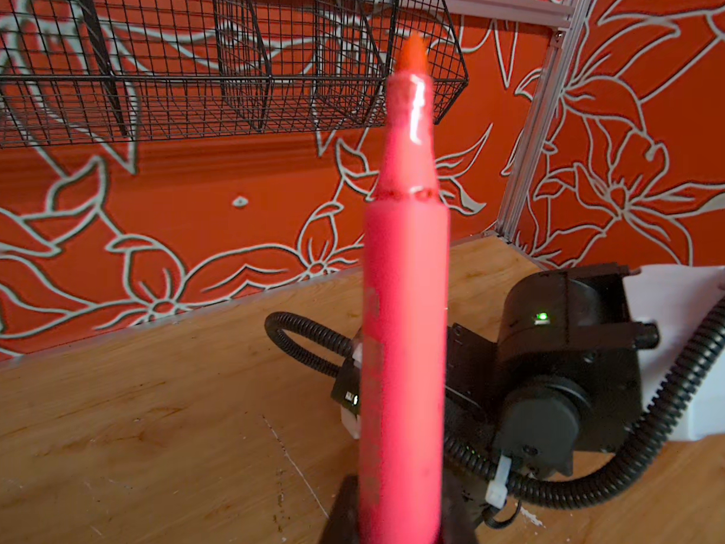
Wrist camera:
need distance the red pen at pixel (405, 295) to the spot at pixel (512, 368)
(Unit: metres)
0.141 metres
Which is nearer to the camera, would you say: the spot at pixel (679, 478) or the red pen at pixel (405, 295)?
the red pen at pixel (405, 295)
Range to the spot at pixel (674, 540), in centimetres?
37.5 centimetres
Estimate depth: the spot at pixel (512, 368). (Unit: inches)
7.1 inches
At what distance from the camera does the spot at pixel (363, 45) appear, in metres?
0.525 metres
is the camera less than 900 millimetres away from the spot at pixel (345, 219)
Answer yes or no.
yes
